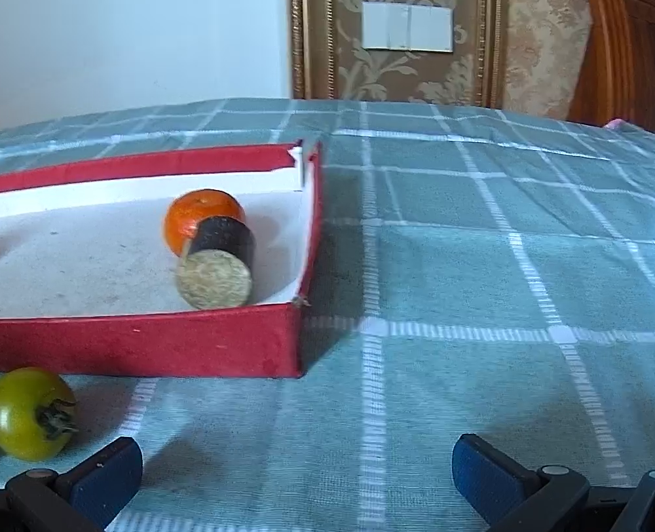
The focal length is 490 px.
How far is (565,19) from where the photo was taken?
91.4cm

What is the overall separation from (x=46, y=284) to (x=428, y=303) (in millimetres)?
207

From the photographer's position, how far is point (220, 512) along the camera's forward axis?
0.440ft

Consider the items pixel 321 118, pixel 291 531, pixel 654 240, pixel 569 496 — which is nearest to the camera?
pixel 569 496

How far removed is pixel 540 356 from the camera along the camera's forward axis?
7.82 inches

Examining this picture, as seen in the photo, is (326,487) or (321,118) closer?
(326,487)

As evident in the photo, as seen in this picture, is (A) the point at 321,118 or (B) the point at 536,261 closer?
(B) the point at 536,261

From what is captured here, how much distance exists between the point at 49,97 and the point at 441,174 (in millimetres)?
801

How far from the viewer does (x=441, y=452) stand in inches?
6.13

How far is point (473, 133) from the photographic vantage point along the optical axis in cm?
50.4

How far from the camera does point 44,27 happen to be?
2.426ft

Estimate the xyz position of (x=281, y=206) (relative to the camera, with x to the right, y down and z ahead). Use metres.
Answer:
(-0.029, -0.039, 0.318)

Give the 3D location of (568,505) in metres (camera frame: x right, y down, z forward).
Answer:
(0.045, 0.042, 0.074)

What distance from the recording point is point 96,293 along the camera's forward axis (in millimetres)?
237

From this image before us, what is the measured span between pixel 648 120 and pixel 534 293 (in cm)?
98.3

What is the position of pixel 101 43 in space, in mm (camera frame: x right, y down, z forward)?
(-413, -434, 789)

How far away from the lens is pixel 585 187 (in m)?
0.387

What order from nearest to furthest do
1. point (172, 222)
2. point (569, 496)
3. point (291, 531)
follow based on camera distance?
1. point (569, 496)
2. point (291, 531)
3. point (172, 222)

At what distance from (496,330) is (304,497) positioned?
0.121 m

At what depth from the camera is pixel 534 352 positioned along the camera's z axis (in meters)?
0.202

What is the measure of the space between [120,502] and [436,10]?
92.9 centimetres

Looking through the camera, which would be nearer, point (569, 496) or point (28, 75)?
point (569, 496)

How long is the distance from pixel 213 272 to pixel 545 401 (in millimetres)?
149
